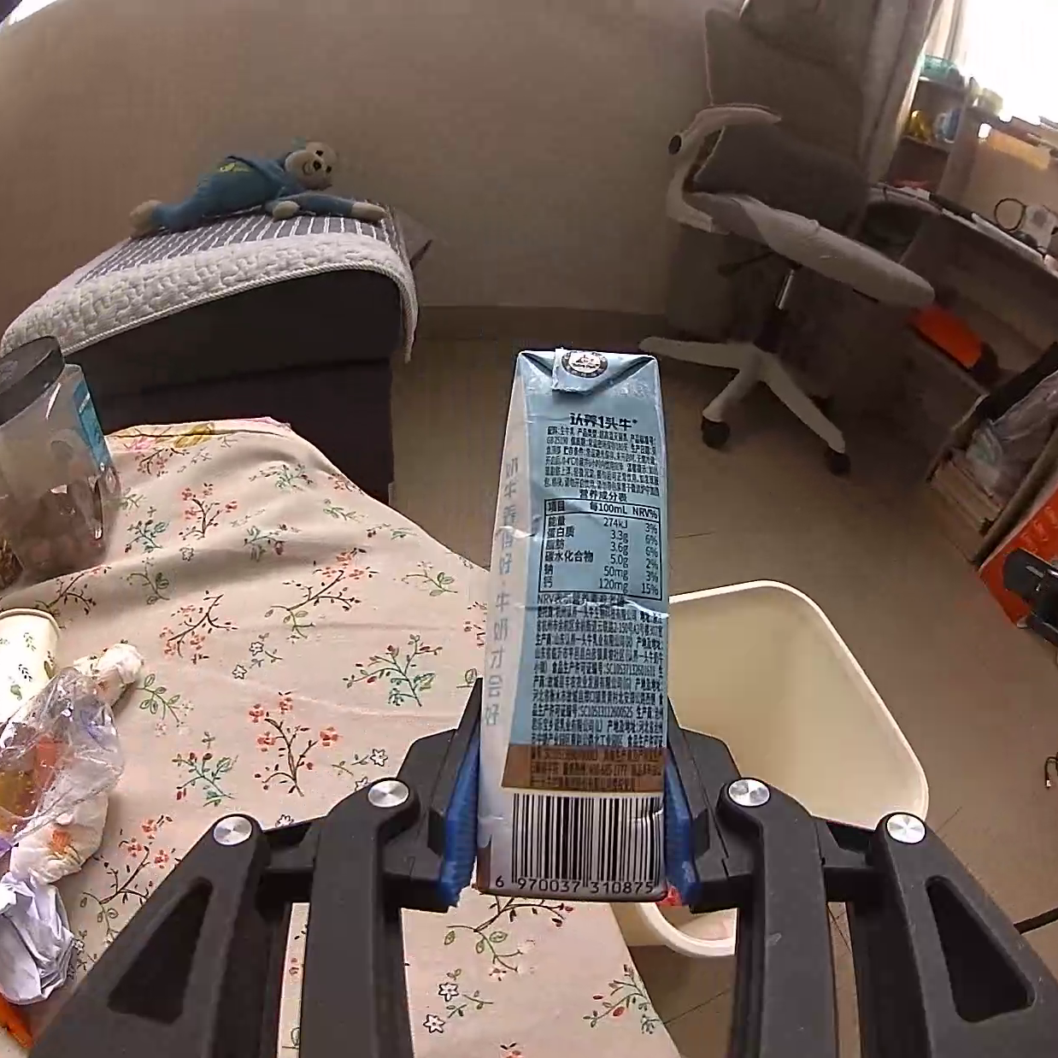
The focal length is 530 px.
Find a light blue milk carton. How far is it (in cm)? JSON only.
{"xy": [572, 731], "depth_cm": 8.9}
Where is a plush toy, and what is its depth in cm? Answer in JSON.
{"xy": [287, 183], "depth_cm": 58.1}
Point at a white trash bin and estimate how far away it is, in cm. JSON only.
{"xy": [761, 673], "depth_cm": 41.8}
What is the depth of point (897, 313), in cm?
111.5
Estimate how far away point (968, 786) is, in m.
0.57
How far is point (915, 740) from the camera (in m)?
0.62
